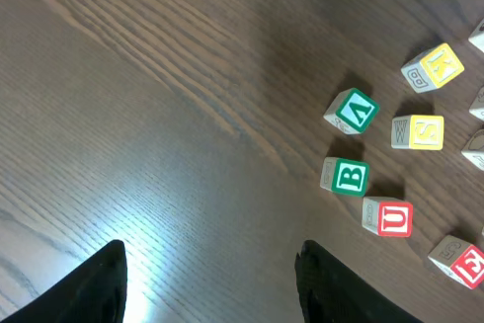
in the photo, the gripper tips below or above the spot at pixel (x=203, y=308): above
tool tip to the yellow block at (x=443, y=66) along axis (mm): 213
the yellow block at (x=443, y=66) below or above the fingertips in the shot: above
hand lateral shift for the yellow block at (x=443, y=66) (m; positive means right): 0.206
